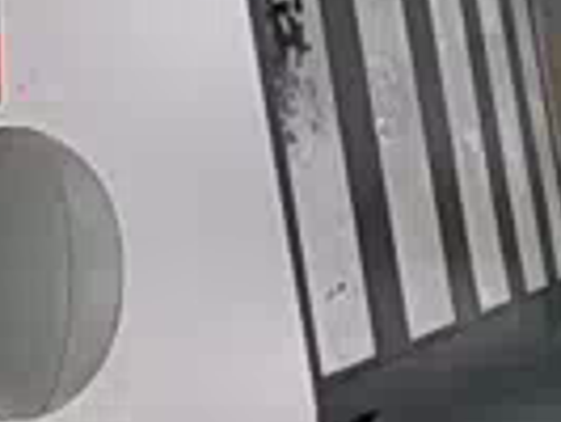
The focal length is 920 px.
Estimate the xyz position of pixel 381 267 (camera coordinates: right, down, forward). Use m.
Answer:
(0.308, 0.183, 2.948)

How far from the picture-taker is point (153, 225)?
0.428 meters

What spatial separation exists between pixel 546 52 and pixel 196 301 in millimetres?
6360

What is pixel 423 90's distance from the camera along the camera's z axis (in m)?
3.709

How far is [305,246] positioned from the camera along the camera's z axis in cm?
245.6

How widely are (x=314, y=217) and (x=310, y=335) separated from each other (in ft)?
1.109

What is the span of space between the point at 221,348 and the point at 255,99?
0.536 feet

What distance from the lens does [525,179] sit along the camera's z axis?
5186mm

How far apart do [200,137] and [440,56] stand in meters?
3.656

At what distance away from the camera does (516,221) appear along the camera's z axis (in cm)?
486.1

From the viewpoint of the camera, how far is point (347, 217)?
108.09 inches

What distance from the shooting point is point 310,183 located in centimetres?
255.1

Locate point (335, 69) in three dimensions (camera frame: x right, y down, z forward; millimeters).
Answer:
(156, -429, 2881)

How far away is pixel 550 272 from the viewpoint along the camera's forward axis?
543.3 cm

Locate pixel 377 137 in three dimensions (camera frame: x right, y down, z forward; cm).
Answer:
(30.9, -24.0, 313.0)

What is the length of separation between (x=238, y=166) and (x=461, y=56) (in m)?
4.011

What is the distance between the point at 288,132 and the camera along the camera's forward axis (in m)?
2.469
